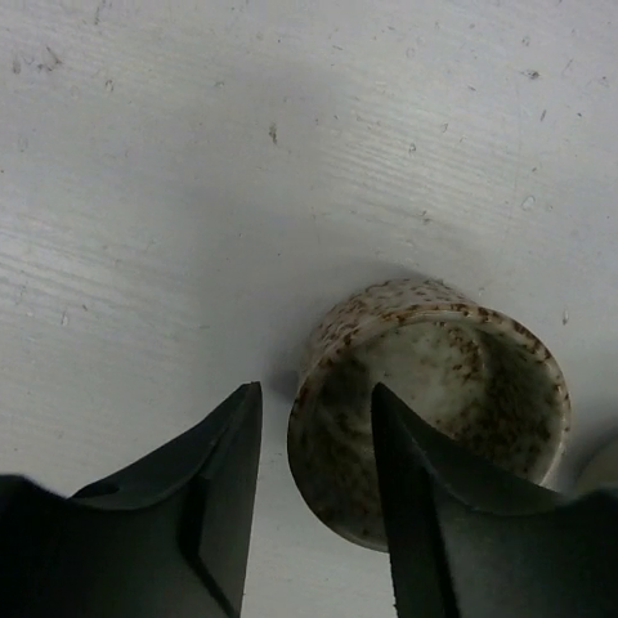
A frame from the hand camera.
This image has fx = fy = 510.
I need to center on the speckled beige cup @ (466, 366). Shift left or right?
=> right
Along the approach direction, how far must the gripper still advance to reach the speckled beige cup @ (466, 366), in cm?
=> 0.7
